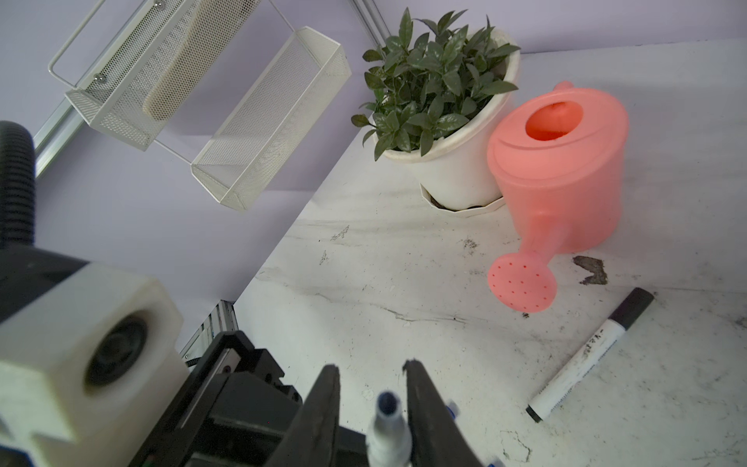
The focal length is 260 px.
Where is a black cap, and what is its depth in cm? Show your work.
Position in the image: (636, 302)
Edge pixels: (618, 323), (646, 291)
Size in the image = √((646 - 618)² + (323 - 291)²) = 43 px
True size ≈ 3.3 cm
Distance = focal length × true size / size in the image = 260 × 3.3 / 43 = 20.0 cm
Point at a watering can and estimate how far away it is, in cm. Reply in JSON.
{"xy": [556, 144], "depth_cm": 20.4}
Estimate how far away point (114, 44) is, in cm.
39.8
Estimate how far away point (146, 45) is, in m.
0.417
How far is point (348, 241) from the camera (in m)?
0.487
